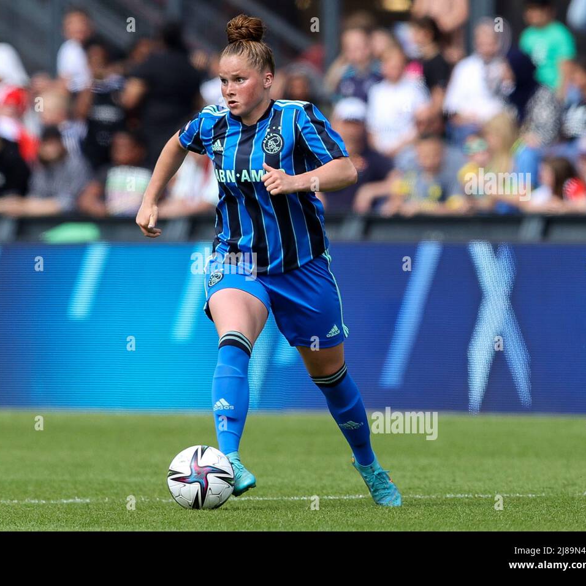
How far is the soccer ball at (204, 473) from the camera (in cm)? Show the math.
Edge pixels: (166, 477), (234, 477)
Physical size ~ 29.2 cm
Size in the image = 234 - 166 = 68 px
Focal length ~ 1490 px
Distance = focal length * physical size / size in the image = 1490 * 29.2 / 68 = 639.8 cm
